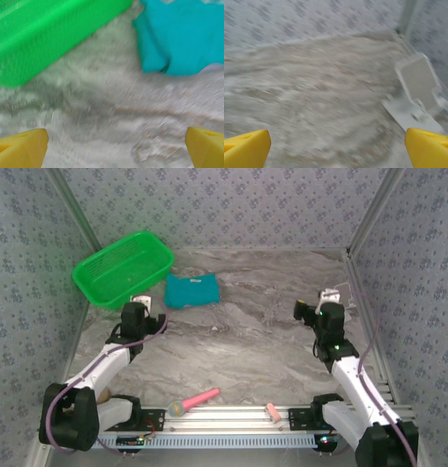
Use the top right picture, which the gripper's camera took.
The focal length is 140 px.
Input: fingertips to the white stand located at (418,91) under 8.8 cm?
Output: no
